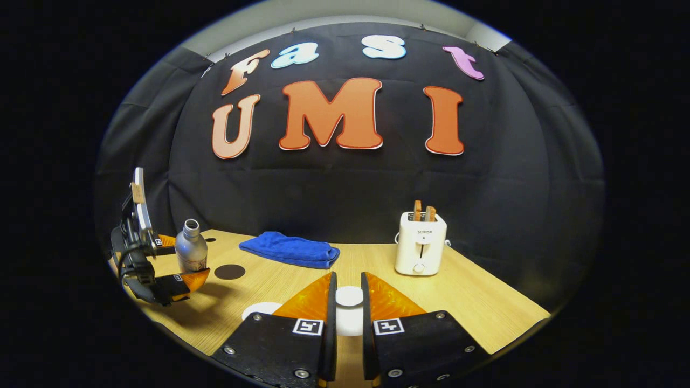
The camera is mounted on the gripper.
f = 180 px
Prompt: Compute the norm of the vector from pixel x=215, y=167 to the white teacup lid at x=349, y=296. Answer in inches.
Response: 36.4 in

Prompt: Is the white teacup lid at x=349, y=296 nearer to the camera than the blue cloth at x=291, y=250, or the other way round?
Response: the white teacup lid

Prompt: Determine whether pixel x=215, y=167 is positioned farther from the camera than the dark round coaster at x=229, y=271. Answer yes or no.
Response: yes

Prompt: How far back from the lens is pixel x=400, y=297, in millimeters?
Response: 98 mm

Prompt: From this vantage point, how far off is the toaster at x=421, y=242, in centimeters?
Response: 39.9 cm

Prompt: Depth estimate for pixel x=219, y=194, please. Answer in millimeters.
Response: 719 mm

